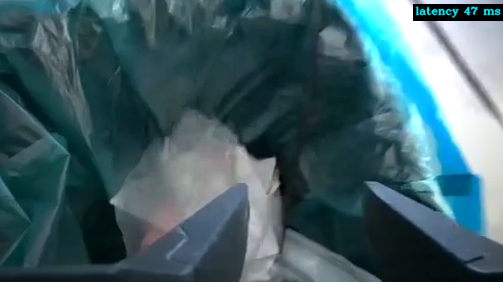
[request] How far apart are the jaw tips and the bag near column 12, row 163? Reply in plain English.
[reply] About 9.5 cm from the bag near column 12, row 163.
